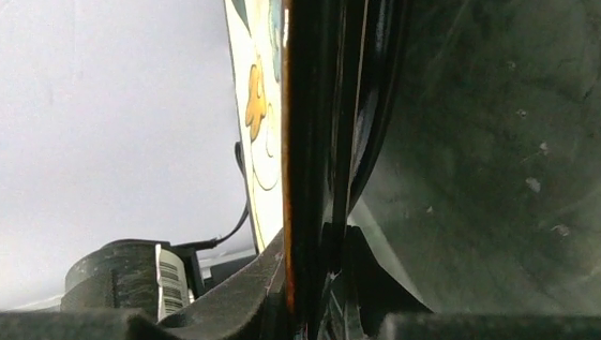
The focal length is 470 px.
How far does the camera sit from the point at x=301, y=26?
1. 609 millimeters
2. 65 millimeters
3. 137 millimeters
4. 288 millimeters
2.
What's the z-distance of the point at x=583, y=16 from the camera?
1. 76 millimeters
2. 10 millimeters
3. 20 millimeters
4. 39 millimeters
1.
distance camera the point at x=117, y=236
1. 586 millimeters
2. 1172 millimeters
1.
